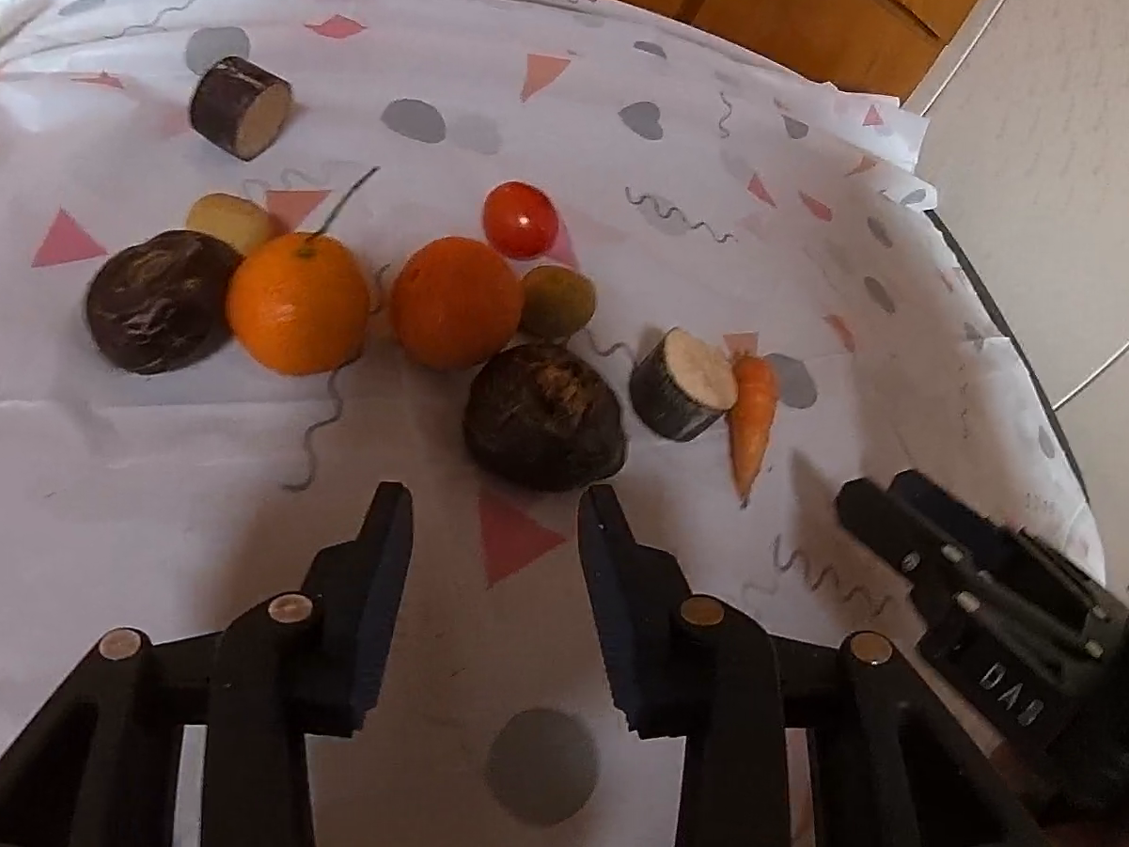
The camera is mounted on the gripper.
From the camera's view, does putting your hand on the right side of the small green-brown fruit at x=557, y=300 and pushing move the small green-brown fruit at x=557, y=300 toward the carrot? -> No
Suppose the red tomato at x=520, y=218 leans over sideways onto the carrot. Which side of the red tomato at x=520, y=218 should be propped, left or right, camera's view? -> Right
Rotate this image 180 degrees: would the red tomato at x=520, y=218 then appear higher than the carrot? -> No
